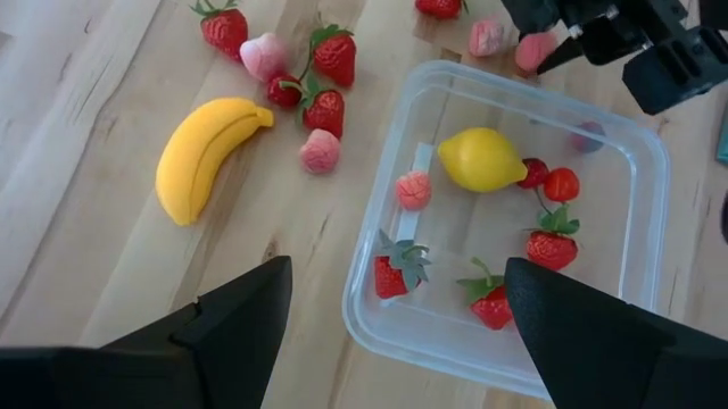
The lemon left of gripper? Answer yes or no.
no
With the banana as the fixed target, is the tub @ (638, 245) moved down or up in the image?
up
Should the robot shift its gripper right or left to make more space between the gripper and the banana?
right
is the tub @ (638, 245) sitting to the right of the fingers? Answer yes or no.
yes
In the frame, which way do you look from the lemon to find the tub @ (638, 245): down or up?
down
